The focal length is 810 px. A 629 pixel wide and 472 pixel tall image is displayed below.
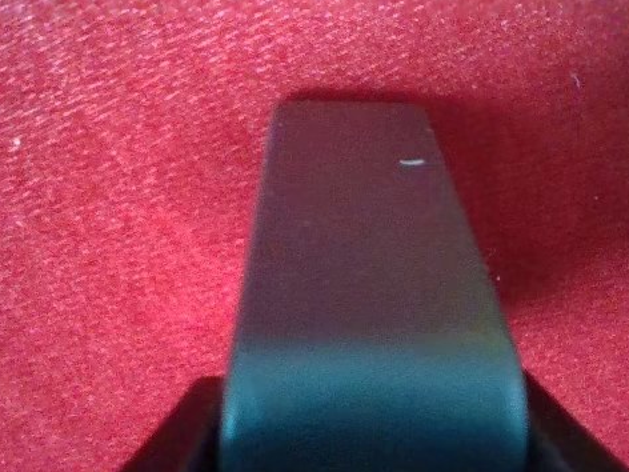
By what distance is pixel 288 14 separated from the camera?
17.0 cm

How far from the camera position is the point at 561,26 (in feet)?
0.557

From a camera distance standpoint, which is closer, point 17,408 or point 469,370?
point 469,370

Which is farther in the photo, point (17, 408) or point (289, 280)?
point (17, 408)

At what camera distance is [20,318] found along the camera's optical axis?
0.207 metres

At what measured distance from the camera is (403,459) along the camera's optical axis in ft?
0.299

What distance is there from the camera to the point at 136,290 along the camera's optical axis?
0.202 meters

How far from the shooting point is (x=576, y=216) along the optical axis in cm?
19.0

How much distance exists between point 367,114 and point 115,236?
70mm

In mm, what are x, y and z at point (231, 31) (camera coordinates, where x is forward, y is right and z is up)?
(172, -18, 43)

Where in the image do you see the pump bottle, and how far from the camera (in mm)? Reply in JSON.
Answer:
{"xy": [363, 282], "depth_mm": 105}

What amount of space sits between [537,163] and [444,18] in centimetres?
4.0

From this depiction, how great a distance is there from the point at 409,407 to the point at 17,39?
0.415 ft

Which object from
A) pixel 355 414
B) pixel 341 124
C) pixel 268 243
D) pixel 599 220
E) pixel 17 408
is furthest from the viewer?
pixel 17 408

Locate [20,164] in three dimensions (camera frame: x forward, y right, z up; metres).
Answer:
(0.187, -0.067, 0.016)

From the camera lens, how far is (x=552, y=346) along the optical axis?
207mm

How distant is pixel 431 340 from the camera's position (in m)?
0.094
